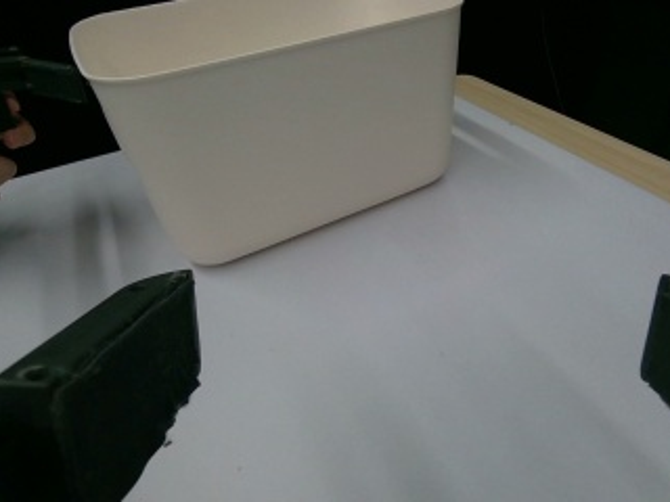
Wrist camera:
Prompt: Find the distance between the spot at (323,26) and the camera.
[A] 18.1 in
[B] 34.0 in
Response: A

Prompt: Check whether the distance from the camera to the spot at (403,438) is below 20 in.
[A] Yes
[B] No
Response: A

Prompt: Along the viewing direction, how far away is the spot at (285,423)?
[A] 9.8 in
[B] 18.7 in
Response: A

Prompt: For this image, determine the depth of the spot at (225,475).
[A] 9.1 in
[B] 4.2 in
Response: A

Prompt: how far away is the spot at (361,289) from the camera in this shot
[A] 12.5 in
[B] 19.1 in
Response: A

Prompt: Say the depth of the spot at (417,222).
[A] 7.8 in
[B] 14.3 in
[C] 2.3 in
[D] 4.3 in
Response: B

